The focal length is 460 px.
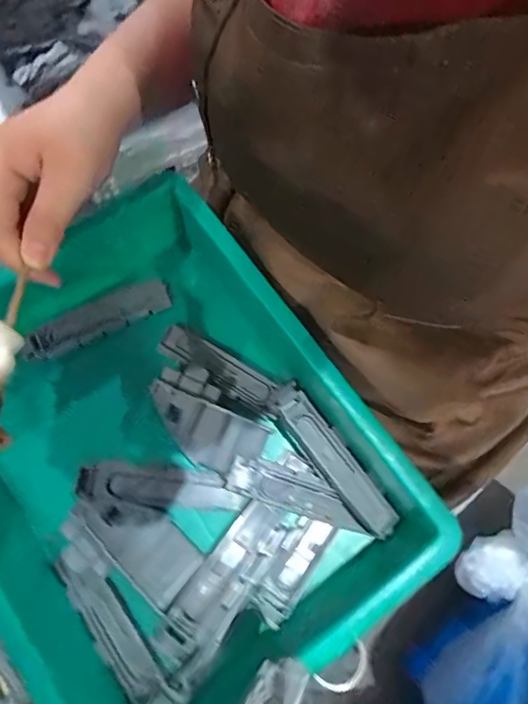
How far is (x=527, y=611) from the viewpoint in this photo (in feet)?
1.954

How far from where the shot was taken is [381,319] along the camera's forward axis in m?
0.363

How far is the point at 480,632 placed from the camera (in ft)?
2.046

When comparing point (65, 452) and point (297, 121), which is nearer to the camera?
point (297, 121)

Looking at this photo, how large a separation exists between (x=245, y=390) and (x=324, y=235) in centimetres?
14.5

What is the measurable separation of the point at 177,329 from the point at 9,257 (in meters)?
0.155

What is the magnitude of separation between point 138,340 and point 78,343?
0.048 metres

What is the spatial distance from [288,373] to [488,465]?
0.193 metres

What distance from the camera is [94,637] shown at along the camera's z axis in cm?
33.6

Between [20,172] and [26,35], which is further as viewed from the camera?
[26,35]

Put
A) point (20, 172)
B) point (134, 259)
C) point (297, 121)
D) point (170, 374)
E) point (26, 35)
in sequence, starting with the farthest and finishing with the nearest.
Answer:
point (26, 35), point (134, 259), point (170, 374), point (20, 172), point (297, 121)

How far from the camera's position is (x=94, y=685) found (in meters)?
0.315

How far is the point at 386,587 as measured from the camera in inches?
11.49

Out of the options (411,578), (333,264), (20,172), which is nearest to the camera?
(20,172)

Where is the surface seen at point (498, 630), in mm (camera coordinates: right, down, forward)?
(303, 362, 603)

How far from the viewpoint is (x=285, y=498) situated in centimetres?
36.0

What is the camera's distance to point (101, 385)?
0.397 m

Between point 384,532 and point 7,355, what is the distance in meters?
0.277

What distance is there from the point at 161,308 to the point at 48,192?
154 millimetres

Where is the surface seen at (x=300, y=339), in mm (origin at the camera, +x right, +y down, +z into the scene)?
(26, -9, 332)

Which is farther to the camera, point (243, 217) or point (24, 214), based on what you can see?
point (243, 217)

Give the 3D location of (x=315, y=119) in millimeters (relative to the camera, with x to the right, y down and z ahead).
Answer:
(23, -104, 207)

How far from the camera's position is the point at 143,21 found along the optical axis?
1.055 feet
